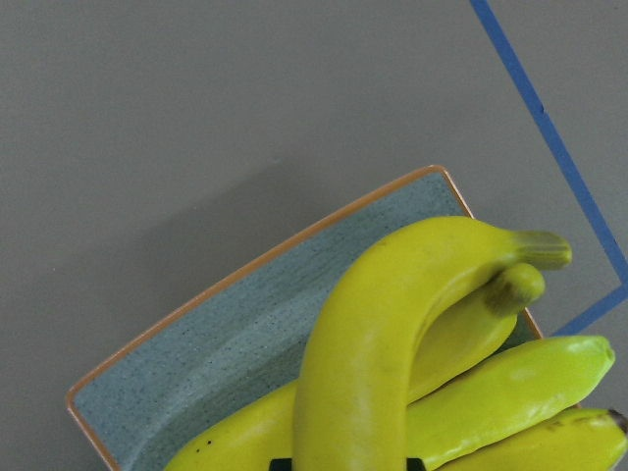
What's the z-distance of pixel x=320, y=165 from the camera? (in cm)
roughly 27.7 cm
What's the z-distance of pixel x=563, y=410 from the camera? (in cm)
roughly 21.2 cm
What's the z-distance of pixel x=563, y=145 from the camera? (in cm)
roughly 29.7 cm
